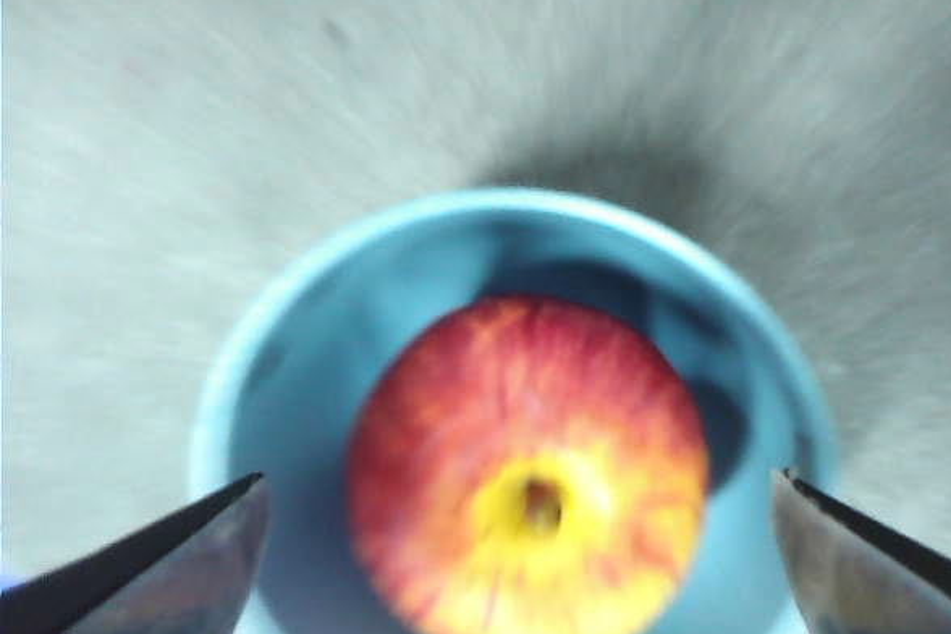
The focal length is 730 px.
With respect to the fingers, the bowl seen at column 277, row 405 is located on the left.
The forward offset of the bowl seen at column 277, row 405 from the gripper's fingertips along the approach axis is 2 centimeters.
